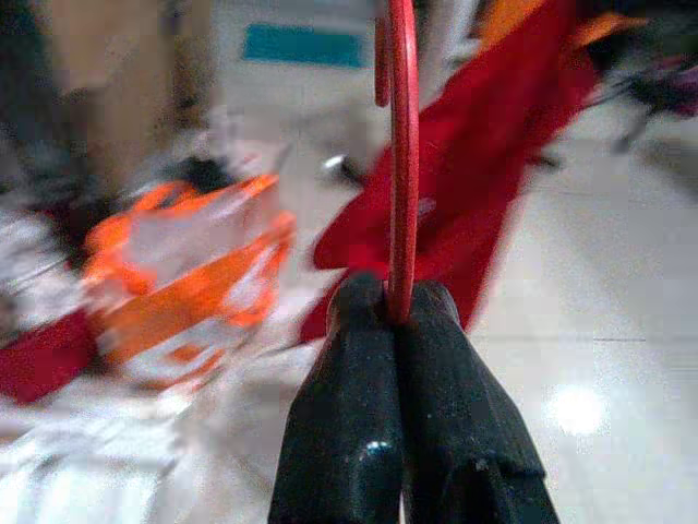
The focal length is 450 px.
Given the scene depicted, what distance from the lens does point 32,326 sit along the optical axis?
0.815 m

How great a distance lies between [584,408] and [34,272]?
3.734ft

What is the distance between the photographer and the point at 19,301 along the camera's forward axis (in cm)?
81.8

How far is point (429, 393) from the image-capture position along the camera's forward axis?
0.062 m

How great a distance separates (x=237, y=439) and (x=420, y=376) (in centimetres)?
78.3

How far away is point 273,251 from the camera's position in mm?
802

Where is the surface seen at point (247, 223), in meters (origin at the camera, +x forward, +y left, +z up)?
(0.884, 0.209, 0.077)

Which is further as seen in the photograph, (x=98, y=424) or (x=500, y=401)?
(x=98, y=424)

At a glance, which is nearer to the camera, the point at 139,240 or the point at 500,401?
the point at 500,401

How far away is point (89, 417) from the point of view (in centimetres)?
73.0

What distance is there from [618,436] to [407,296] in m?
1.052

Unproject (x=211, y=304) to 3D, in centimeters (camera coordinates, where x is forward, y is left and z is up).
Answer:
(70.8, 22.5, -6.7)

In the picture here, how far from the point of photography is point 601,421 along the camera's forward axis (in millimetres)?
921

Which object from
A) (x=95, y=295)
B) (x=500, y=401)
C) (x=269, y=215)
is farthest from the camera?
(x=269, y=215)

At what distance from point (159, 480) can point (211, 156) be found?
775 mm

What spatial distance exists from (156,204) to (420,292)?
76.9 cm

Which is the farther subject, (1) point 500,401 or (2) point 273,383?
(2) point 273,383

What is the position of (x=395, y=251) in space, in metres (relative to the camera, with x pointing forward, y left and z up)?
(0.075, -0.007, 0.002)

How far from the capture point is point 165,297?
0.644 m

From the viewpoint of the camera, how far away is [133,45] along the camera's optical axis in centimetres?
89.9

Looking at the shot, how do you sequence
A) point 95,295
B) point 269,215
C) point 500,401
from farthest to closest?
point 269,215 > point 95,295 > point 500,401

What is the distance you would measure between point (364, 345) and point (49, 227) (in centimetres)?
96.9

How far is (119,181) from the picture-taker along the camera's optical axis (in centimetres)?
90.7
